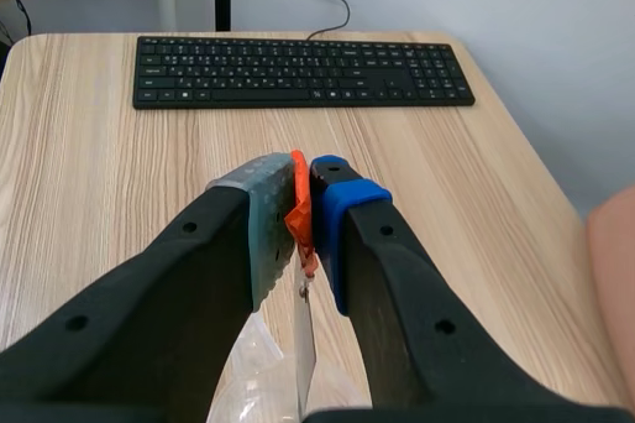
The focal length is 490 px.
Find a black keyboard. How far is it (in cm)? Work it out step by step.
Location: (200, 72)
Edges: (135, 72), (462, 72)
Size in pixels = 462 - 135 = 327 px
True size ~ 41.3 cm
Depth = focal length * true size / size in pixels = 490 * 41.3 / 327 = 61.9 cm
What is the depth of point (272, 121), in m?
0.553
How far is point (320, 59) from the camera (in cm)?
61.9
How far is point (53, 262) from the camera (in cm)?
39.7
